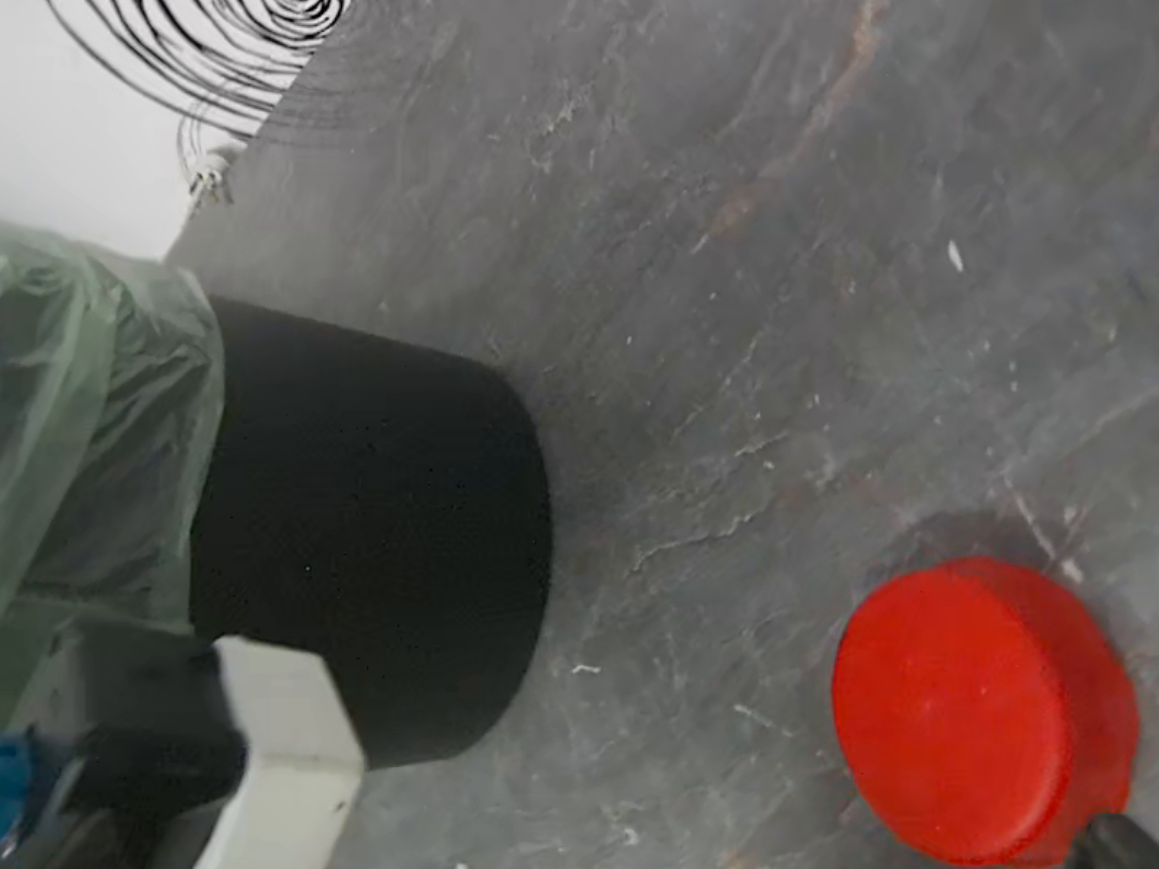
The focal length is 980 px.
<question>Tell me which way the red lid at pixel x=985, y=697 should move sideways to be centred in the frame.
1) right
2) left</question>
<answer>2</answer>
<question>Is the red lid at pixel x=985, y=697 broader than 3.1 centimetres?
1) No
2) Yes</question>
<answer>2</answer>
